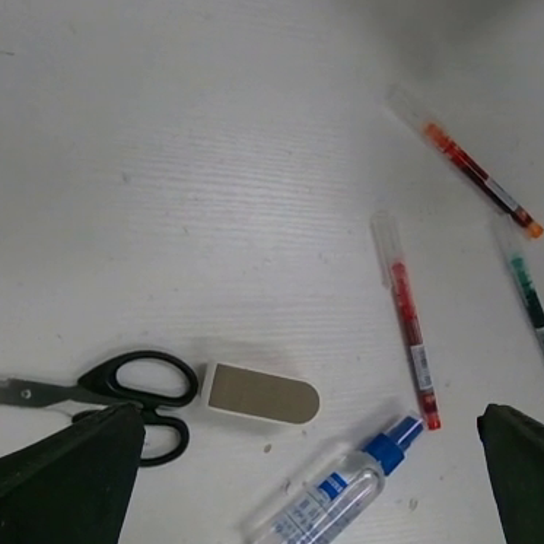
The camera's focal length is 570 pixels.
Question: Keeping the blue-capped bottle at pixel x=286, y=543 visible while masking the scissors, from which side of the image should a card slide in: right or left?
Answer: Left.

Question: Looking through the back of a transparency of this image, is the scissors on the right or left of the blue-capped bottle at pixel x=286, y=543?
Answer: Right.

